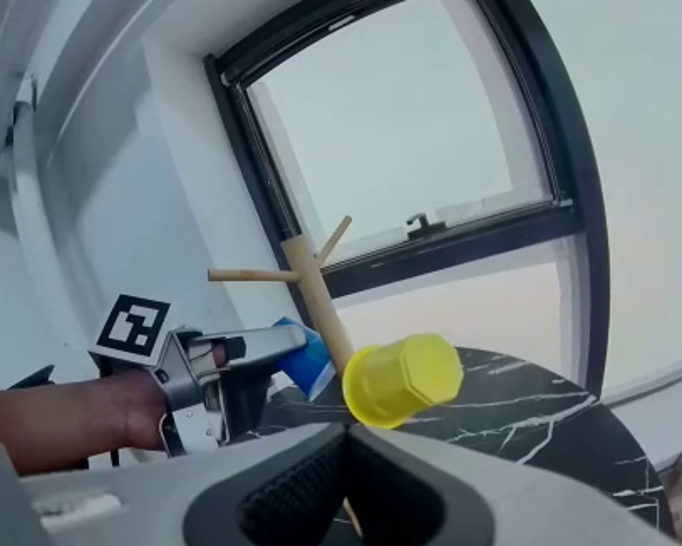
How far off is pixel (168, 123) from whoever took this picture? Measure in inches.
20.8 inches
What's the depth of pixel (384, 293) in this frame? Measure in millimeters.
839 millimeters
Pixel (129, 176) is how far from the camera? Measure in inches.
23.6 inches
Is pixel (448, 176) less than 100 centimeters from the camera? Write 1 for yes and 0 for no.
1
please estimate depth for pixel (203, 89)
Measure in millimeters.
677 millimeters
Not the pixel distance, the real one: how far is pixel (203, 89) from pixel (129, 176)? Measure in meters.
0.361 meters
